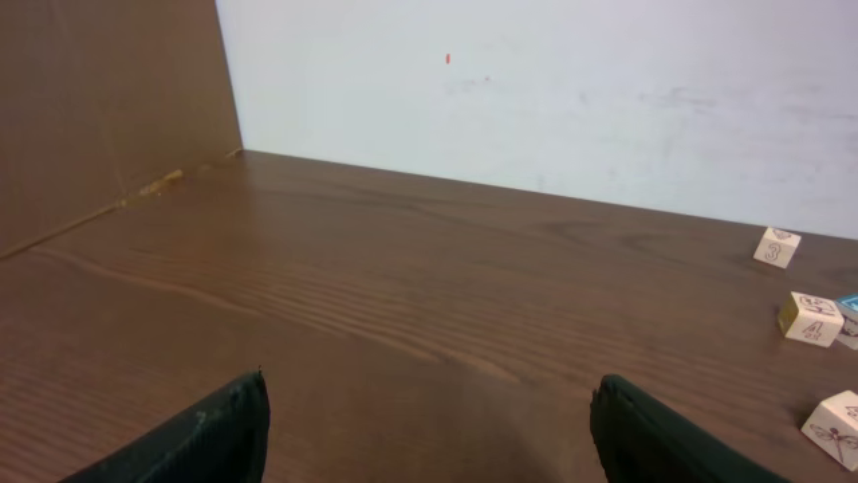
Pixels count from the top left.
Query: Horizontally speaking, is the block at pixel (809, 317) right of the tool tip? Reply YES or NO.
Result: YES
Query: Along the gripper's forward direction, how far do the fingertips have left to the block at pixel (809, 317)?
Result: 0.216 m
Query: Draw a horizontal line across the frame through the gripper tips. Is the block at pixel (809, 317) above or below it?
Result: above
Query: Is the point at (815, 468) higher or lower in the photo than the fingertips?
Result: lower
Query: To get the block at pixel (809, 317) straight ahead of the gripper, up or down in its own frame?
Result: down
